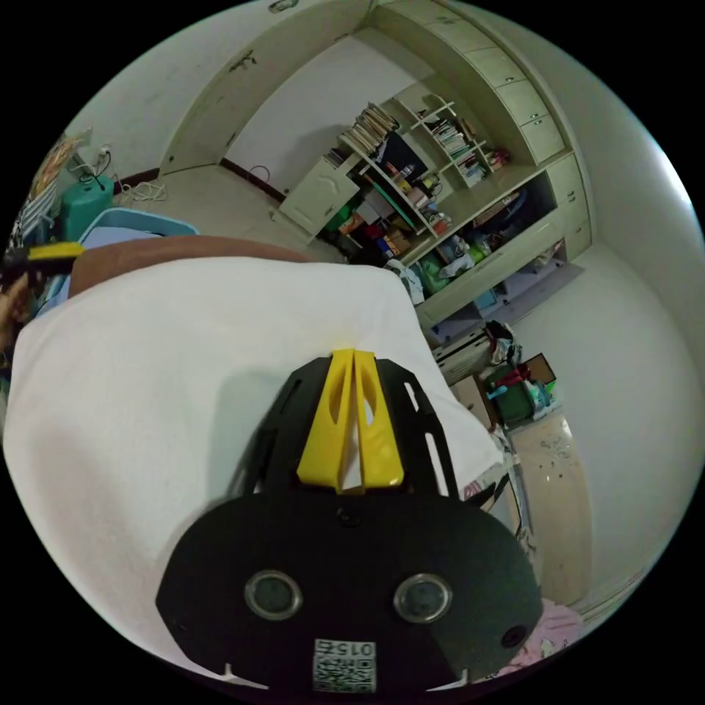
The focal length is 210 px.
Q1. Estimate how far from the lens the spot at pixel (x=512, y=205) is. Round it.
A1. 194 centimetres

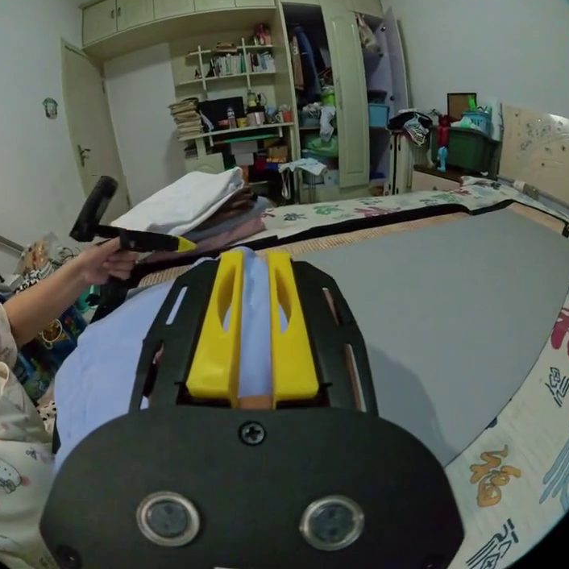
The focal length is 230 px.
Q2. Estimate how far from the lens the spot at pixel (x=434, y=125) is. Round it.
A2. 224 centimetres

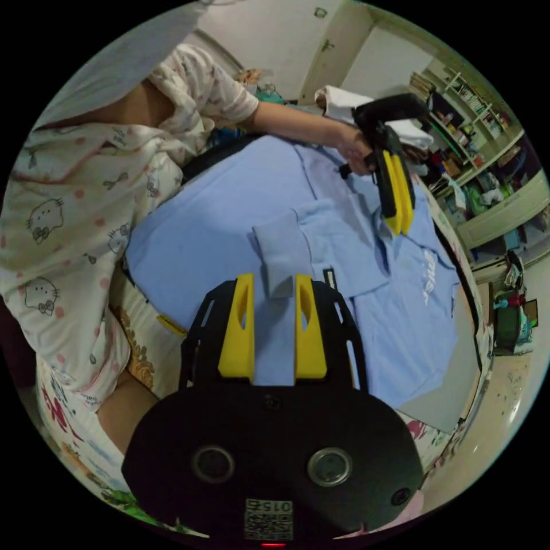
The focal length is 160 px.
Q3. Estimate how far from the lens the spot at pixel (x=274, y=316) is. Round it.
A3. 29 centimetres

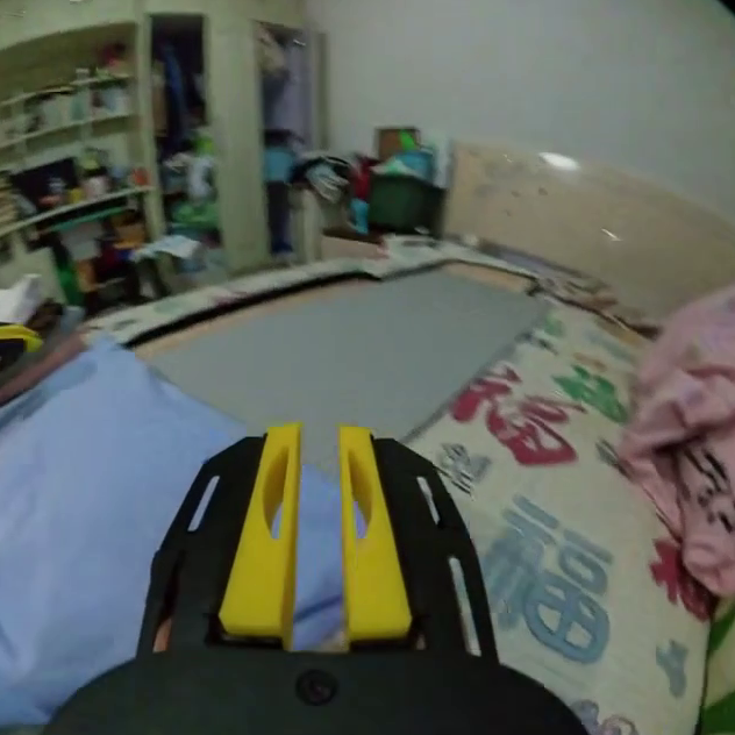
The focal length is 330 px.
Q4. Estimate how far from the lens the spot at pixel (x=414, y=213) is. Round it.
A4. 275 centimetres

